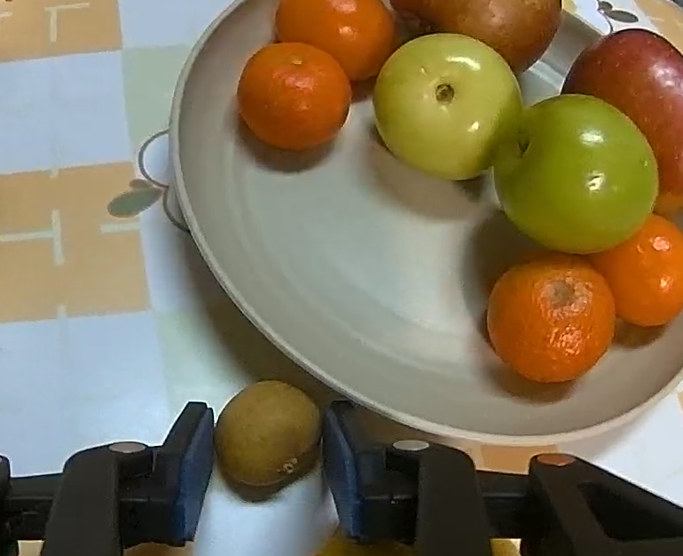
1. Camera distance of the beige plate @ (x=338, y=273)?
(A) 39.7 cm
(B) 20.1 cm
(B) 20.1 cm
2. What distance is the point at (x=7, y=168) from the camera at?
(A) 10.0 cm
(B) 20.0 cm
(B) 20.0 cm
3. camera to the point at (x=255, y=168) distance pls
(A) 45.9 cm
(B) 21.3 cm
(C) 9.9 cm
(B) 21.3 cm
